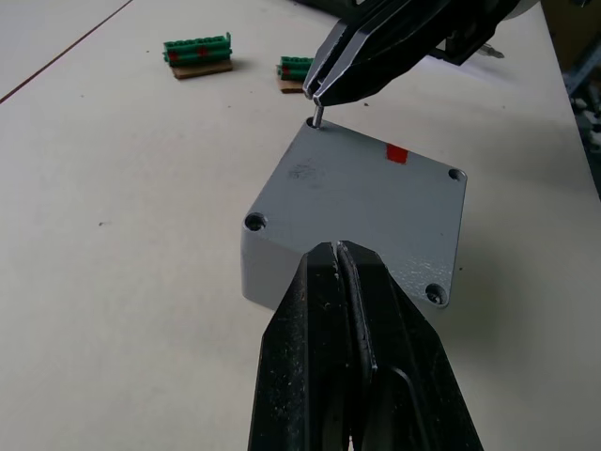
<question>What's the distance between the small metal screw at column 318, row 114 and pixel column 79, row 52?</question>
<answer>Around 0.212 m</answer>
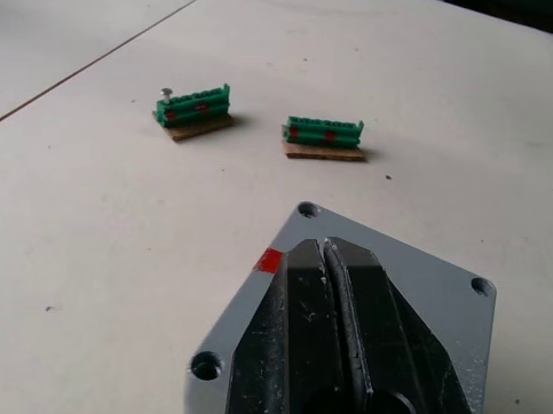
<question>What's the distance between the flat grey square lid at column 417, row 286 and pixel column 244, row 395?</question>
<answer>Around 0.093 m</answer>
